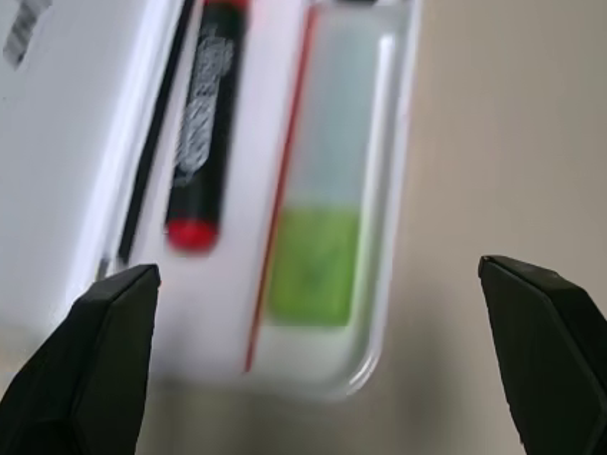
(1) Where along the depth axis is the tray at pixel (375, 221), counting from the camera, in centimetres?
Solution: 18.3 centimetres
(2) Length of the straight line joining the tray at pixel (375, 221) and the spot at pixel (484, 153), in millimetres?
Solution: 44 millimetres
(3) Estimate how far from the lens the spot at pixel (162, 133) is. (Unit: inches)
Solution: 7.6 inches
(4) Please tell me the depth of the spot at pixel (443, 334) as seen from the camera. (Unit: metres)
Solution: 0.170 metres
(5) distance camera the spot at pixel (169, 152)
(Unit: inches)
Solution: 7.5 inches
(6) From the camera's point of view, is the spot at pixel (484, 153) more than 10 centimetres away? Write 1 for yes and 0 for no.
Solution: 1
